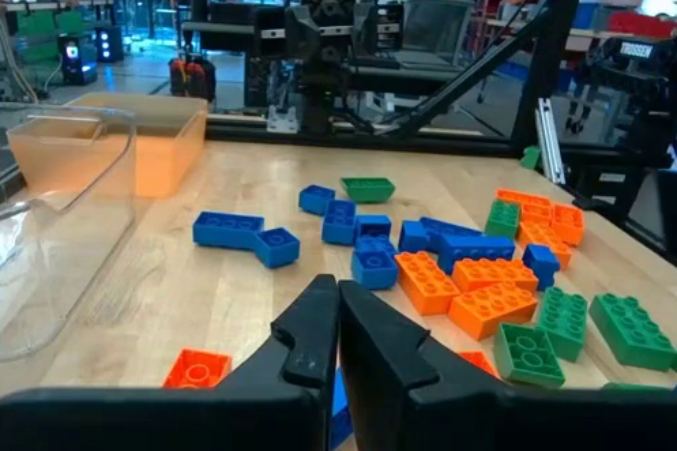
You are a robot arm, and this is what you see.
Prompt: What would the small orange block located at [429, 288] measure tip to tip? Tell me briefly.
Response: Maybe 0.066 m.

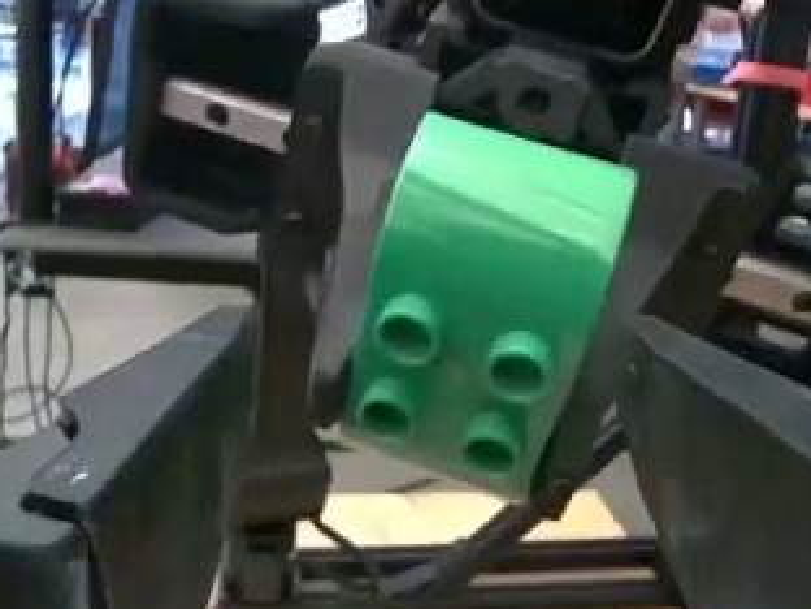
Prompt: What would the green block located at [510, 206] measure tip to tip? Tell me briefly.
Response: Maybe 0.054 m.

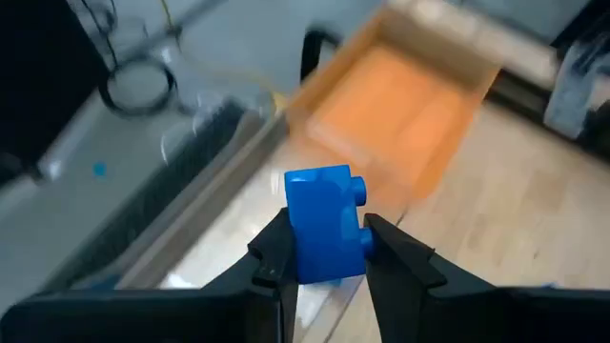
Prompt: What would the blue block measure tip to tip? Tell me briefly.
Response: Maybe 0.033 m.

